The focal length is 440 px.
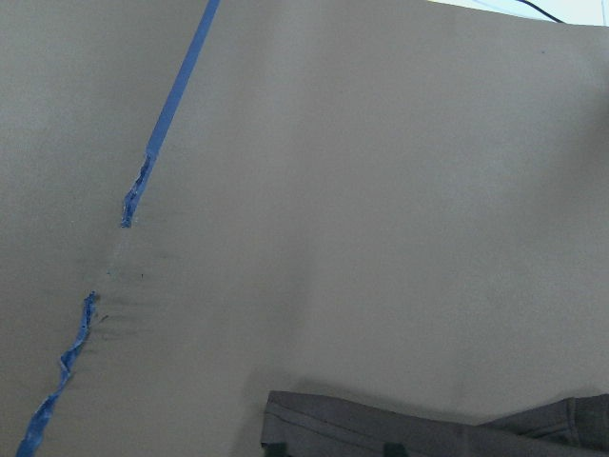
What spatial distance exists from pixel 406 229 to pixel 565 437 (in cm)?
14.6

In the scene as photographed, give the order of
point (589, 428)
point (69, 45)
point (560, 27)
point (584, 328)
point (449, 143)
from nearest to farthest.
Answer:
1. point (589, 428)
2. point (584, 328)
3. point (449, 143)
4. point (69, 45)
5. point (560, 27)

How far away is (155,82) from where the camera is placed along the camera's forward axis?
33.7 centimetres

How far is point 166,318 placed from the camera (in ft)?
0.867

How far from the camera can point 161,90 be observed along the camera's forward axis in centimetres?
33.4

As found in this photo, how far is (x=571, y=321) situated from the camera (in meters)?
0.270

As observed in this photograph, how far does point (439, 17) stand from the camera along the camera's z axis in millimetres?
373

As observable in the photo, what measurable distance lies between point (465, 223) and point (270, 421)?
175 mm

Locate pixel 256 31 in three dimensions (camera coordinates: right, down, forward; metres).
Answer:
(-0.040, -0.162, 0.361)

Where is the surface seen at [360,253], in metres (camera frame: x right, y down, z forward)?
(0.036, 0.015, 0.285)

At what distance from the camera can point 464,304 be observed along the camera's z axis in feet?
0.896

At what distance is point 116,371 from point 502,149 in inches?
11.62

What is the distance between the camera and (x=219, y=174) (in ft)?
1.002

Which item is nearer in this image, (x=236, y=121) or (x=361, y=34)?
(x=236, y=121)

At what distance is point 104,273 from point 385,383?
0.182 metres

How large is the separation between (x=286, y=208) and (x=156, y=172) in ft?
0.308

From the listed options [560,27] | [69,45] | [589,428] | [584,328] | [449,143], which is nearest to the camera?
[589,428]

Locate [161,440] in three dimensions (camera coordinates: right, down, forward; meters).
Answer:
(-0.077, 0.113, 0.238)

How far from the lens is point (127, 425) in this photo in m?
0.240

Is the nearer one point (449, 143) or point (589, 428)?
point (589, 428)

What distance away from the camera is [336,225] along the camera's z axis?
0.960ft

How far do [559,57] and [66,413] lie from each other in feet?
1.417

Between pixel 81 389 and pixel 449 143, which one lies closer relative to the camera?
pixel 81 389
